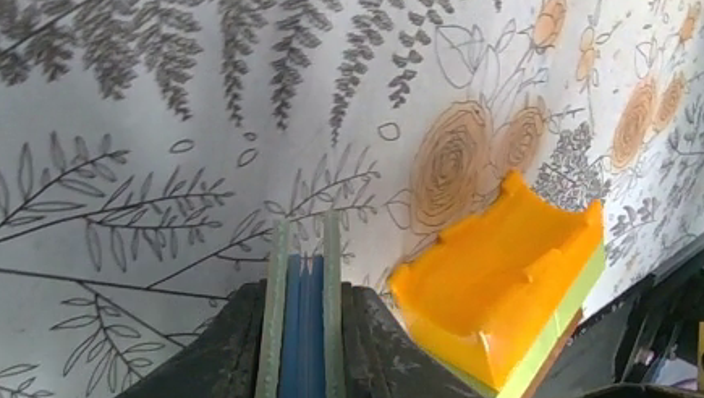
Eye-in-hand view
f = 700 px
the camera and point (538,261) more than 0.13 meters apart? yep
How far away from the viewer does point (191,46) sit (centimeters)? Maybe 12.0 centimeters.
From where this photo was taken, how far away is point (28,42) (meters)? 0.098 meters or so.
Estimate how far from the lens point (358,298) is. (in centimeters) That's 12.9 centimeters.
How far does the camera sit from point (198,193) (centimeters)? Roughly 13.3 centimeters.
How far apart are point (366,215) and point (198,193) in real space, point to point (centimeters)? I'd say 5.8 centimeters.
